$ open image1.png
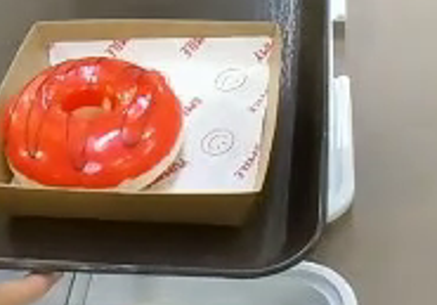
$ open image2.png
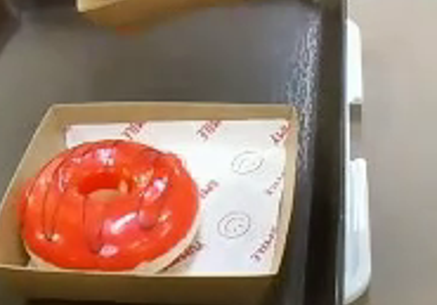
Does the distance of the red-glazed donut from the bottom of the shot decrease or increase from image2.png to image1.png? increase
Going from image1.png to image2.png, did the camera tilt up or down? up
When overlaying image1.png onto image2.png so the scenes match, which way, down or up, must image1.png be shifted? down
